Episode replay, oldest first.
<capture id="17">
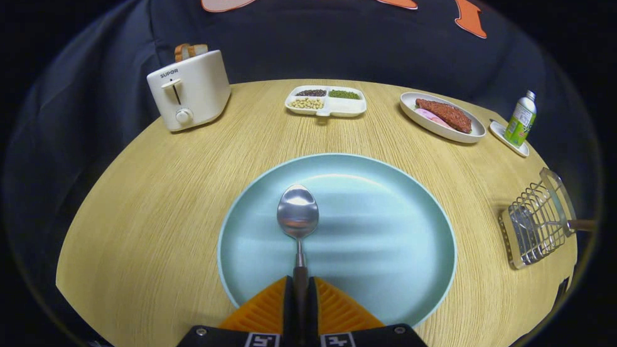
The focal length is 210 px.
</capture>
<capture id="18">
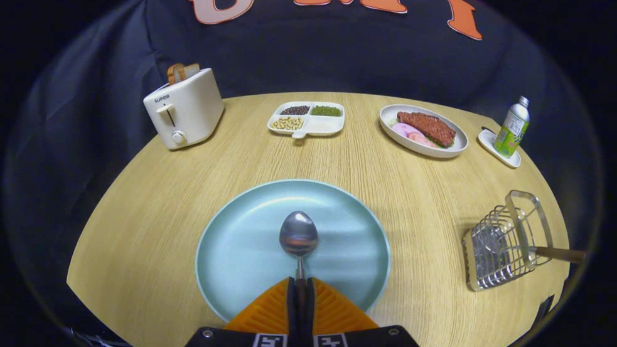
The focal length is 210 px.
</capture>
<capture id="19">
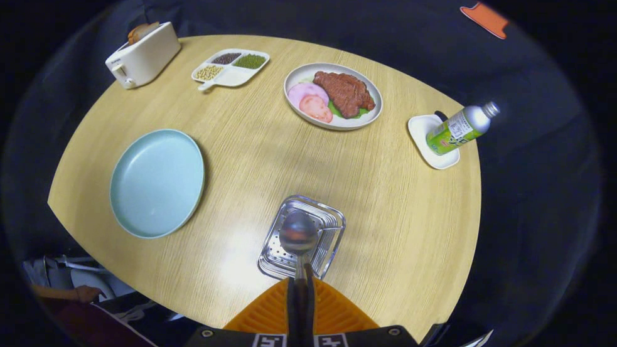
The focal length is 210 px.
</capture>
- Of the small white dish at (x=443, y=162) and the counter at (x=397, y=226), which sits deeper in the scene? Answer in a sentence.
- It would be the small white dish.
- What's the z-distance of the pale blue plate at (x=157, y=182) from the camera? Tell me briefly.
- About 284 millimeters from the camera.
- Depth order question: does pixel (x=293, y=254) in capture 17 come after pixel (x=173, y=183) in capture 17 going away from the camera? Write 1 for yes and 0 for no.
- 0
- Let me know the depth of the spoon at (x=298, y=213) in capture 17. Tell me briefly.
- Maybe 177 millimeters.
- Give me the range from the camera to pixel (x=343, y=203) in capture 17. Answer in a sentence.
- I'd say 201 millimeters.
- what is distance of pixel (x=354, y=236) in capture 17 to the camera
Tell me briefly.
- 174 millimeters or so.
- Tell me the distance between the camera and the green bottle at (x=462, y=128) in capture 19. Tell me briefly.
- About 277 millimeters from the camera.
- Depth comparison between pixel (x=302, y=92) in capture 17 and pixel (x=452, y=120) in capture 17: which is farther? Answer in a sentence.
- That's pixel (x=302, y=92) in capture 17.
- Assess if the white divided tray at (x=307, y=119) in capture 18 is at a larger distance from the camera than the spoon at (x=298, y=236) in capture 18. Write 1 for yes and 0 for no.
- 1
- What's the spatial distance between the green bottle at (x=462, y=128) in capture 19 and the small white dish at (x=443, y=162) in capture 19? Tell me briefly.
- 111 millimeters or so.
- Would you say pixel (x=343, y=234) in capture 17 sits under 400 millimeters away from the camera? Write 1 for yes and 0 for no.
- 1
